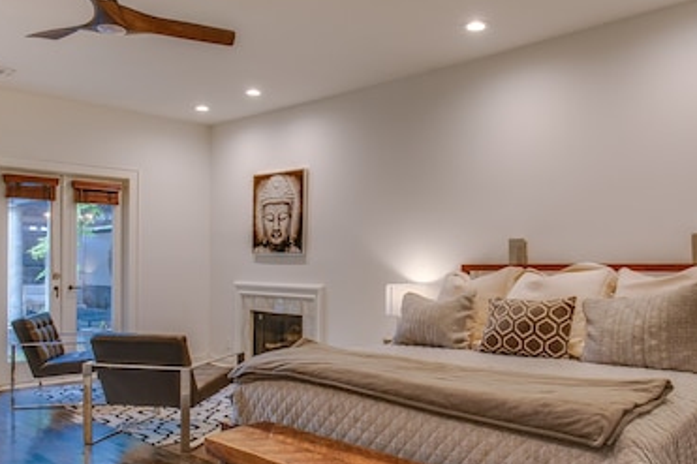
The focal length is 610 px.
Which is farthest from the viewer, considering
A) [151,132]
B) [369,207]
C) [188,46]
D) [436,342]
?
[151,132]

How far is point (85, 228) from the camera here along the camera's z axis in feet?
21.2

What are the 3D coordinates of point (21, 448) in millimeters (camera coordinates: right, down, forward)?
(-2101, 1406, 4016)

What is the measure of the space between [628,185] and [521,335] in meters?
1.31

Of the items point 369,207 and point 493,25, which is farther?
point 369,207

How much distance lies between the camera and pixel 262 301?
6485mm

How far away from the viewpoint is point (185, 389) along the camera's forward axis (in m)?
3.91

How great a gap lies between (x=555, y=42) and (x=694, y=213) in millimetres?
1536

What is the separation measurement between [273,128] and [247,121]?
49 cm

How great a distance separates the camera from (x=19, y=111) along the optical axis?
596 centimetres

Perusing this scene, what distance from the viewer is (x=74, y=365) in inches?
196

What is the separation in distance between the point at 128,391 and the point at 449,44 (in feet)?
10.8

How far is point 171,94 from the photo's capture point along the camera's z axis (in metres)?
5.99

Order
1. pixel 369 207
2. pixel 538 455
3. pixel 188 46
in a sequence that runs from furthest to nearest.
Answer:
pixel 369 207, pixel 188 46, pixel 538 455

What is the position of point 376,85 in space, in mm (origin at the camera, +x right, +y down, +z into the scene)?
(264, -1277, 5466)

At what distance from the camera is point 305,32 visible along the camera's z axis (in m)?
4.31

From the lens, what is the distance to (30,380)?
6.01 meters

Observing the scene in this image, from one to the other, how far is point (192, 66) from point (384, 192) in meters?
1.86

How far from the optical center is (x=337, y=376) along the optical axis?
262cm

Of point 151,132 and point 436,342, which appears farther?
point 151,132

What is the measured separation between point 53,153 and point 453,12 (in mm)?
4186

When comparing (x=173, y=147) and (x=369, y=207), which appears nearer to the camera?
(x=369, y=207)

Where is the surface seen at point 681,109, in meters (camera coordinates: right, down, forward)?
(2.02, -0.74, 3.62)
